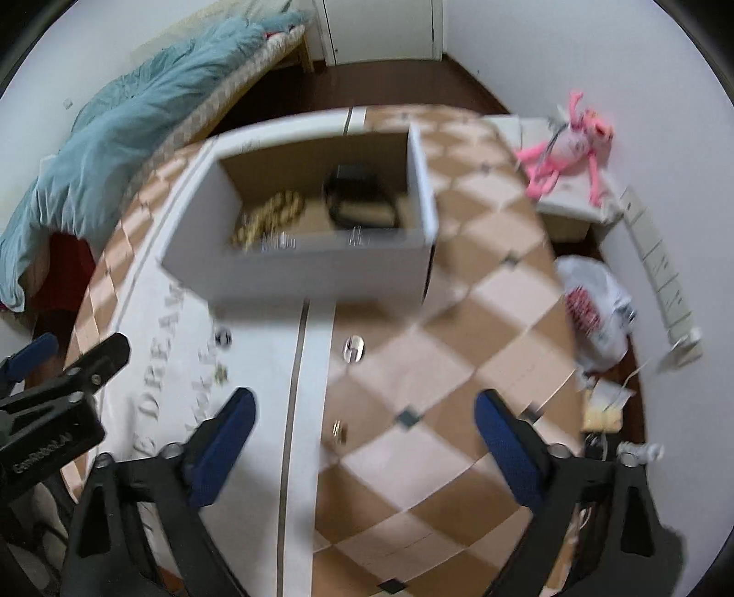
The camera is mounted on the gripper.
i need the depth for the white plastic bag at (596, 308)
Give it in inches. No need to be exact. The depth is 17 in.
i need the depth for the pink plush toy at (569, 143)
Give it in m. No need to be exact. I'd estimate 0.50 m.
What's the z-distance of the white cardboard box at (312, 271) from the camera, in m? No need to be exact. Somewhere near 0.16 m.
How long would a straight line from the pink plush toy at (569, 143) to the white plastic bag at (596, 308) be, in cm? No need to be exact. Estimated: 45 cm.
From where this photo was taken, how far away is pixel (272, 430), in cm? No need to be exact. Estimated at 17 cm.
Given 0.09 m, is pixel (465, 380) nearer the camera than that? No.
